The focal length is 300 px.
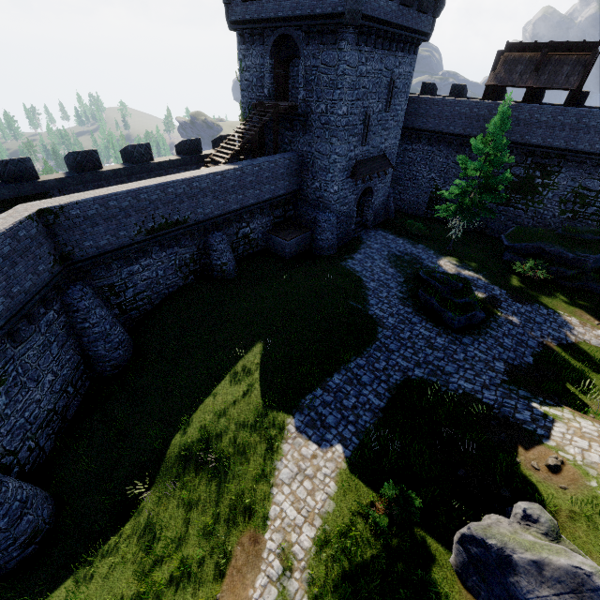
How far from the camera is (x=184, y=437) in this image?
492 inches

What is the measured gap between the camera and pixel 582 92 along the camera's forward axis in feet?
78.6

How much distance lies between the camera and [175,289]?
19.4 m

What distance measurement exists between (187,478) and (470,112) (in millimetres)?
32964

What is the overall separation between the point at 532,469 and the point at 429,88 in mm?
34555

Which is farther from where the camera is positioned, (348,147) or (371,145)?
(371,145)

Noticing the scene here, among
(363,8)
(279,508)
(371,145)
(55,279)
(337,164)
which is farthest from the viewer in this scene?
(371,145)

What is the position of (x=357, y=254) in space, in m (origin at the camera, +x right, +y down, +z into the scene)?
(4.61, -3.64, 23.98)

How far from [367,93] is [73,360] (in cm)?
2376

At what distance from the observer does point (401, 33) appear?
778 inches

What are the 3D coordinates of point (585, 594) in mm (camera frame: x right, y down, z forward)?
(6133, 6335, 6445)

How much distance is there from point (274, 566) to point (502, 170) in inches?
1262

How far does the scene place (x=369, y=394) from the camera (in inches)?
528

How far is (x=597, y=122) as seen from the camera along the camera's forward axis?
21328 millimetres

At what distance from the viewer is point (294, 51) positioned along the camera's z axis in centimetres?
2033

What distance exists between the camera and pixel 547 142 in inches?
922

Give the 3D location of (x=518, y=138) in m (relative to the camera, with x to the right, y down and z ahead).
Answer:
(17.82, -13.16, 24.42)

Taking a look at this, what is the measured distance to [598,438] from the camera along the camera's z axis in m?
9.72

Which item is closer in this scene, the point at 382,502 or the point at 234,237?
the point at 382,502

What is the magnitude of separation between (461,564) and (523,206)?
1120 inches

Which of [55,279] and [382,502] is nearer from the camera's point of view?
[382,502]

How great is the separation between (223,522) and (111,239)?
13234 mm

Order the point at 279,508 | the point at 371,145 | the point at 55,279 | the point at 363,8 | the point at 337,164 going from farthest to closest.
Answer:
the point at 371,145 → the point at 337,164 → the point at 363,8 → the point at 55,279 → the point at 279,508
